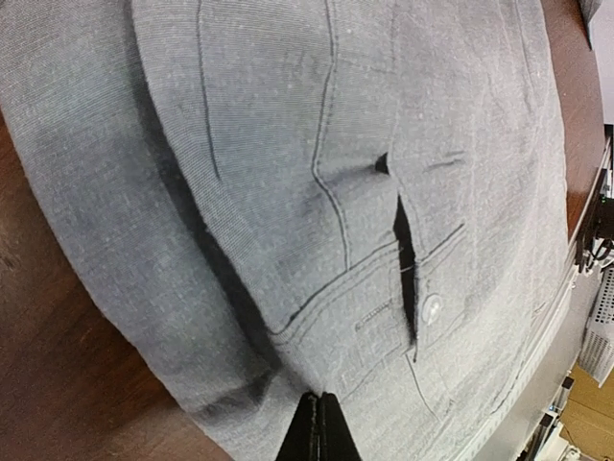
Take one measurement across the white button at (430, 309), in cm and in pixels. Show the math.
Actual size ≈ 1.3 cm
Endpoints: (425, 322), (438, 295)
Apparent size = √((438 - 425)² + (322 - 295)²) = 30 px
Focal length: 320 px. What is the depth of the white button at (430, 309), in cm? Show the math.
Distance from the camera = focal length · actual size / apparent size = 320 · 1.3 / 30 = 13.9 cm
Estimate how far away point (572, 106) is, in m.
0.244
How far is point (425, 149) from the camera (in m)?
0.114
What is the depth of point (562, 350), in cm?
42.1
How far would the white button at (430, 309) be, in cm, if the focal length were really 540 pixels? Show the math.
Distance from the camera = focal length · actual size / apparent size = 540 · 1.3 / 30 = 23.4 cm
